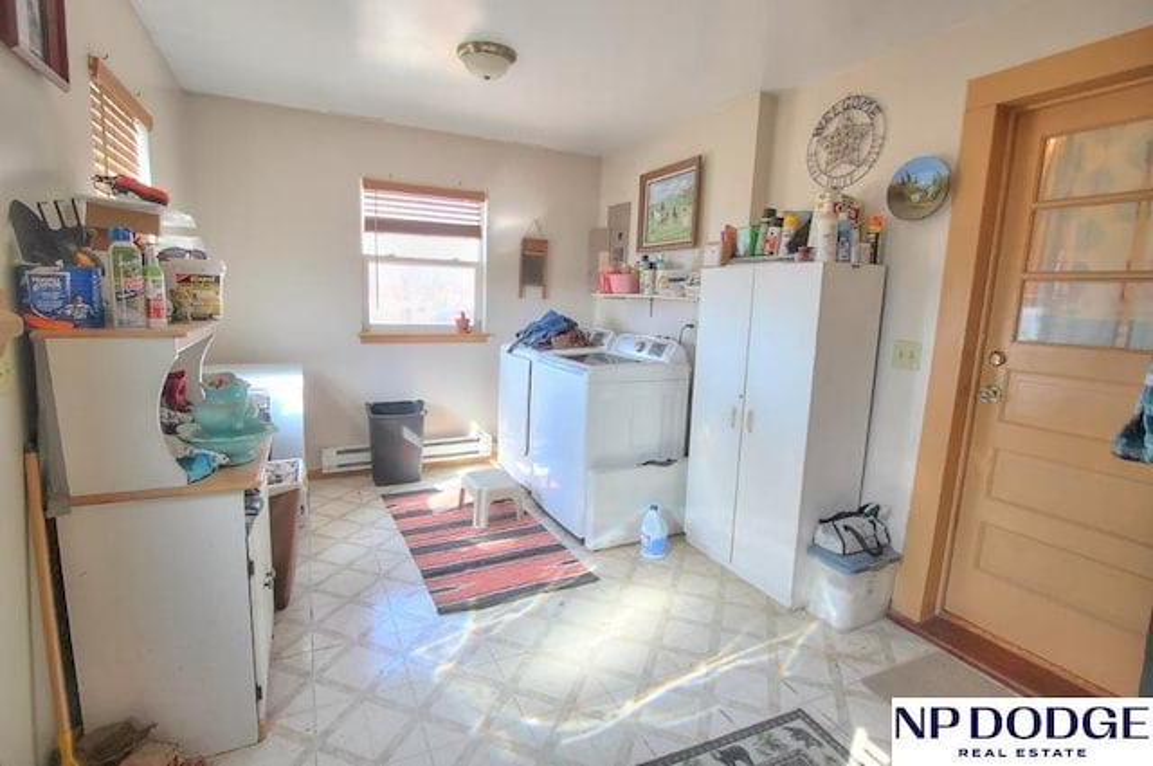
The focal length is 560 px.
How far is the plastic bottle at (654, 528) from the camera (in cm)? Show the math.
Edges: (654, 503), (654, 559)
Actual span ~ 28.2 cm
Span in the image = 559 - 503 = 56 px
Depth = focal length * actual span / span in the image = 560 * 28.2 / 56 = 282.0 cm
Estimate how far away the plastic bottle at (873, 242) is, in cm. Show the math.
Edges: (875, 214), (870, 263)
Actual span ~ 20.2 cm
Span in the image = sqrt((875 - 870)**2 + (263 - 214)**2) = 49 px
Depth = focal length * actual span / span in the image = 560 * 20.2 / 49 = 230.9 cm
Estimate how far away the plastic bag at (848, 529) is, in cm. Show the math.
Edges: (812, 536), (890, 535)
Actual span ~ 32.0 cm
Span in the image = sqrt((890 - 812)**2 + (536 - 535)**2) = 78 px
Depth = focal length * actual span / span in the image = 560 * 32.0 / 78 = 229.7 cm
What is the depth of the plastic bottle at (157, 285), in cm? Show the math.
Edges: (151, 242), (157, 327)
Actual span ~ 21.3 cm
Span in the image = sqrt((157 - 151)**2 + (327 - 242)**2) = 85 px
Depth = focal length * actual span / span in the image = 560 * 21.3 / 85 = 140.3 cm
